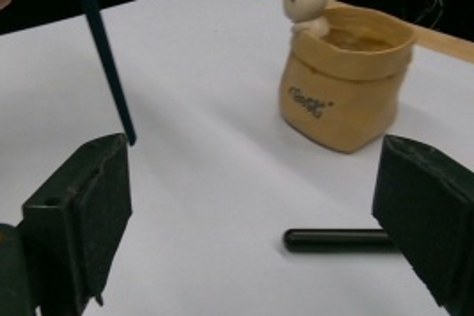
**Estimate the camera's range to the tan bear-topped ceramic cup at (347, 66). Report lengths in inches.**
9.1 inches

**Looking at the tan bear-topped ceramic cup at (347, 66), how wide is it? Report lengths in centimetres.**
7.5 centimetres

